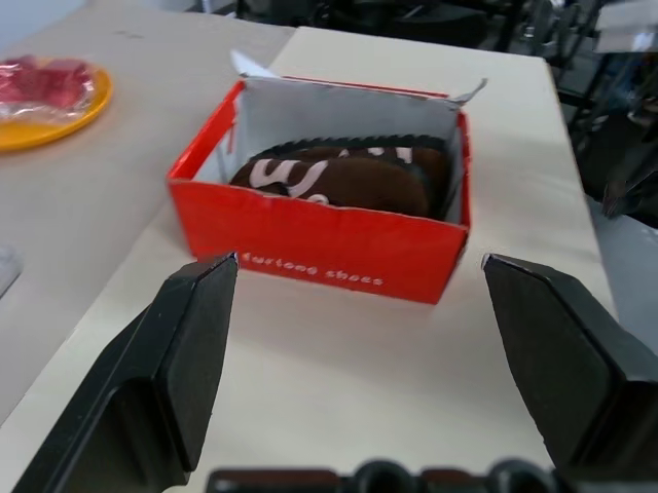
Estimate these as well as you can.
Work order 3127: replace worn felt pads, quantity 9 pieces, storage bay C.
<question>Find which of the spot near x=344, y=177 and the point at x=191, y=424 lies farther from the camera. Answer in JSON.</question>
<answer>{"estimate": "spot near x=344, y=177"}</answer>
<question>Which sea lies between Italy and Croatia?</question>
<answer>The Adriatic Sea</answer>
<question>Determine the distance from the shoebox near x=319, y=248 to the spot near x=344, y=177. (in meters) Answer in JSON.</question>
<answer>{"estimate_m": 0.055}</answer>
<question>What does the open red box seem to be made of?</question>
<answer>Cardboard</answer>
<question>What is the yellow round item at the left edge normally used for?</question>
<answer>It looks like a plate, which is normally used for holding or serving food.</answer>
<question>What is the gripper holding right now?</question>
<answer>Nothing, its jaws are empty</answer>
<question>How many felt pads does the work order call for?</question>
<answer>9 pieces</answer>
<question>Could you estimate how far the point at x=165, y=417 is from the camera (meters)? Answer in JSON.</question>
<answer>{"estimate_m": 0.062}</answer>
